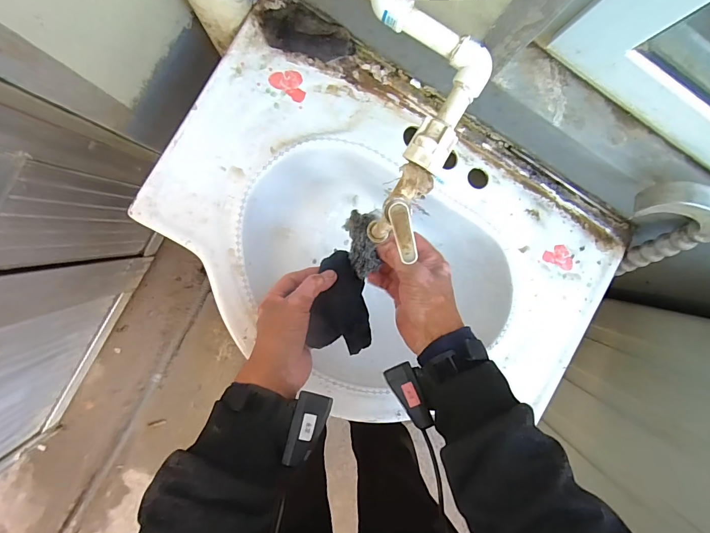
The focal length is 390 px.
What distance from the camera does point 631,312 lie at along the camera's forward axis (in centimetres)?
82.5

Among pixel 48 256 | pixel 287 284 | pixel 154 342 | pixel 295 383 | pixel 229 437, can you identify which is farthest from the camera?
pixel 154 342

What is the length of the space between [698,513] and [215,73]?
87.1 centimetres

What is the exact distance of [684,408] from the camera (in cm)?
63.4

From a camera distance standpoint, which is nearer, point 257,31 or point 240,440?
point 240,440

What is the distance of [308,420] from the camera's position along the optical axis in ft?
1.24

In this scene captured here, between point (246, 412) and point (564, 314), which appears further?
point (564, 314)

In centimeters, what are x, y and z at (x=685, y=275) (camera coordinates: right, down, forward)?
(58.7, 1.6, 65.2)

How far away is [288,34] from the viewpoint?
19.33 inches

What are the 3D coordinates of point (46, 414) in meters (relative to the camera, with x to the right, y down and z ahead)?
(-0.822, 0.398, 1.075)

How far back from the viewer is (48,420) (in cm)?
109.6

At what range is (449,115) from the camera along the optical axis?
356mm

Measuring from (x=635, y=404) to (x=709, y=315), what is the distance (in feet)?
0.70

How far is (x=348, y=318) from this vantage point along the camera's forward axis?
18.68 inches

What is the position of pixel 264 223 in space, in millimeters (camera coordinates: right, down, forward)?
(-124, -60, 541)

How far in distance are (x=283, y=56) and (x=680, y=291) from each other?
79.5 centimetres

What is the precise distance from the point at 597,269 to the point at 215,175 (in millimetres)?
554

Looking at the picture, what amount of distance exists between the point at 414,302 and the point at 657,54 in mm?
320

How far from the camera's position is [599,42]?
350 millimetres

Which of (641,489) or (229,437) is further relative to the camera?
(641,489)

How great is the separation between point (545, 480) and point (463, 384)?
0.10m

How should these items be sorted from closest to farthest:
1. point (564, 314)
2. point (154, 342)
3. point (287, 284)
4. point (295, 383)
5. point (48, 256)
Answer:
point (295, 383), point (287, 284), point (564, 314), point (48, 256), point (154, 342)

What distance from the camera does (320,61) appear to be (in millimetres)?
510
